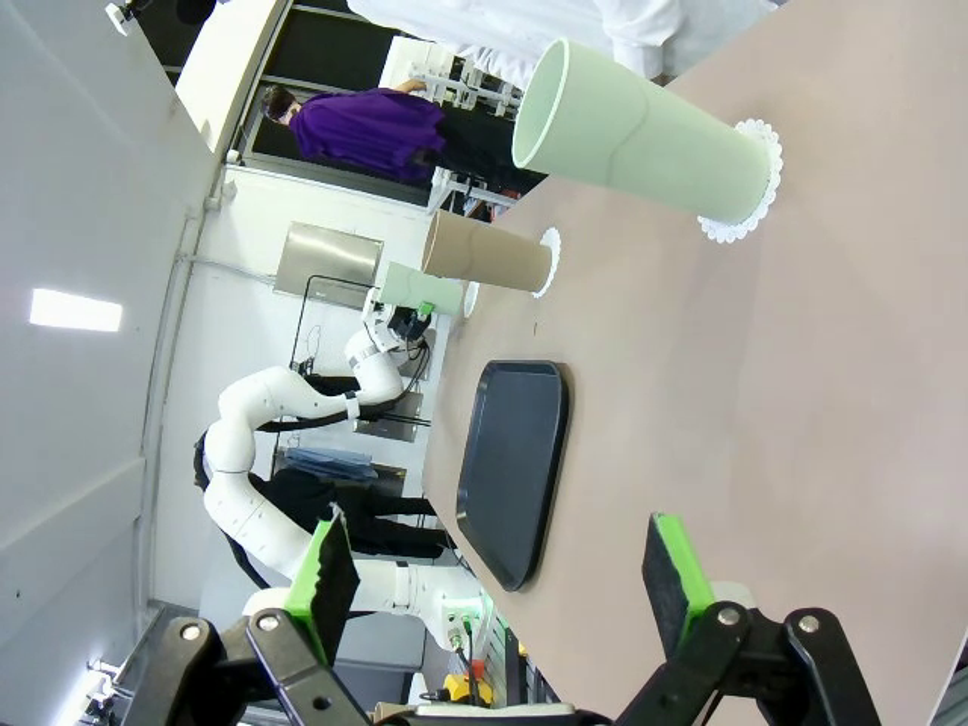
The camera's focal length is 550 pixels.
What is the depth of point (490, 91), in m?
3.00
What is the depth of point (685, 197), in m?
0.33
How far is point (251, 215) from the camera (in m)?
4.27
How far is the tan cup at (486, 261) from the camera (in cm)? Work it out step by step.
True size ≈ 7.1 cm
Opposite edges: (481, 282), (495, 228)
Size in pixels = √((495 − 481)² + (282 − 228)²) = 56 px
Depth = focal length × true size / size in pixels = 550 × 7.1 / 56 = 69.7 cm
